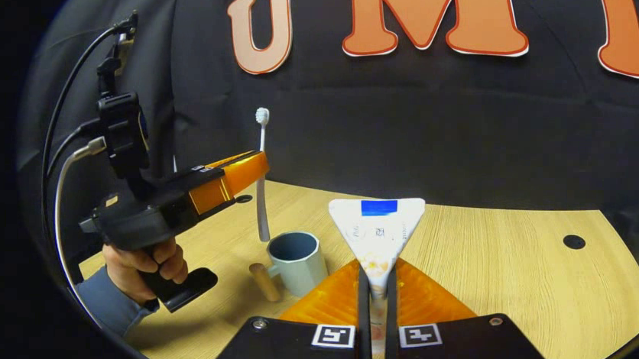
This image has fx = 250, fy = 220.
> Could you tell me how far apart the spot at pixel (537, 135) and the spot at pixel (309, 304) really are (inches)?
About 17.1 in
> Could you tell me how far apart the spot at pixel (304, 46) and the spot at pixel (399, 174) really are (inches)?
About 14.8 in
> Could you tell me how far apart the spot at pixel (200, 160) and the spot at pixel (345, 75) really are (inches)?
About 23.6 in
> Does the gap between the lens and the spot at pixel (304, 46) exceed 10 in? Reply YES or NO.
YES
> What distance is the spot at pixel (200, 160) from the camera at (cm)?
About 77.0 cm
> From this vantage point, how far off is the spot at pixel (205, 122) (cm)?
About 70.4 cm
